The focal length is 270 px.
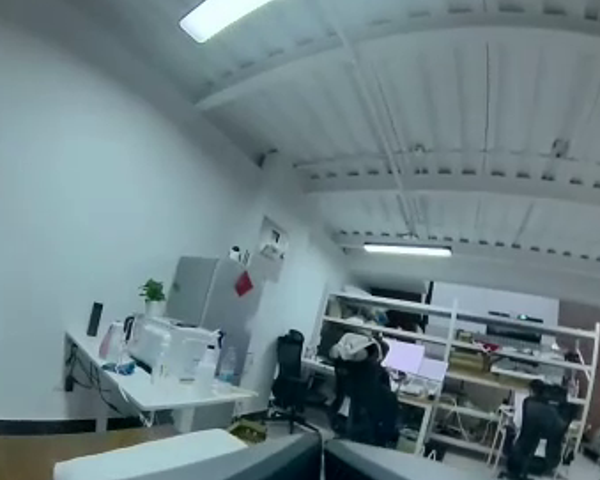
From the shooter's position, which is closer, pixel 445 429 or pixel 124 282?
pixel 124 282

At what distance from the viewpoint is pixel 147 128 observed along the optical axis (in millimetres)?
1920

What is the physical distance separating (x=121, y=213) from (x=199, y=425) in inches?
64.52

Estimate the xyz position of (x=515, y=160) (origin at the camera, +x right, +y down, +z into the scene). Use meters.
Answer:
(1.807, -0.786, 1.927)

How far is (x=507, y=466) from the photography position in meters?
1.635

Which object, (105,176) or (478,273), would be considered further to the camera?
(478,273)

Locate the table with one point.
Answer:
(15, 464)

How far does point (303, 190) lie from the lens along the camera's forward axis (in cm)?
328.2

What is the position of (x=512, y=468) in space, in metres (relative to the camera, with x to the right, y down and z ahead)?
(2.172, 2.165, 1.543)

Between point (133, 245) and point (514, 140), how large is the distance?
2.998 meters

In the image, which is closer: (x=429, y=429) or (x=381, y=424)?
(x=381, y=424)

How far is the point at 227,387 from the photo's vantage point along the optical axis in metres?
1.101

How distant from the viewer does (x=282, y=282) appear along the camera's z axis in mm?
2962

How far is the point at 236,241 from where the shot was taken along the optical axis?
8.681 feet

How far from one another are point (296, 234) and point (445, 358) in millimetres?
2448

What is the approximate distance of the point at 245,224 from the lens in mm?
2705

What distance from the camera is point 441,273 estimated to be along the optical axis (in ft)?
12.748

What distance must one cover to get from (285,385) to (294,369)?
0.904 ft
